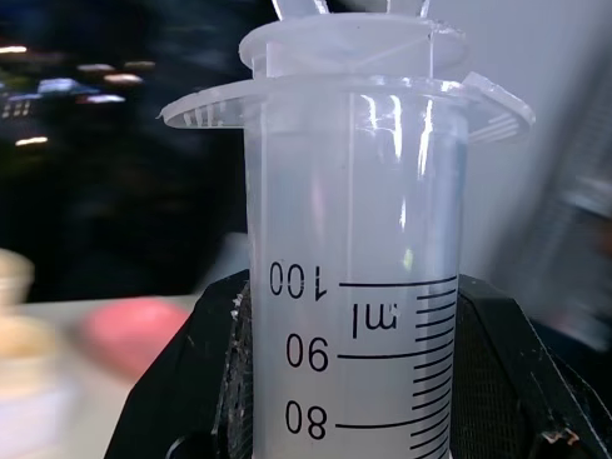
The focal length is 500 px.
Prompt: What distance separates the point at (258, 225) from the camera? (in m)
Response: 0.08 m.

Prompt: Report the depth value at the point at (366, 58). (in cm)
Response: 7 cm.

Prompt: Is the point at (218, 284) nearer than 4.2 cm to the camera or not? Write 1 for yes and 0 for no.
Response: 0

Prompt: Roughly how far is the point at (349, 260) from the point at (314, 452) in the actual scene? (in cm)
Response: 3 cm.

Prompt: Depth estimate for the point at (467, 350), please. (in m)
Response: 0.08 m.

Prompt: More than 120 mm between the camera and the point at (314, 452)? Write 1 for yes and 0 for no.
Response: 0

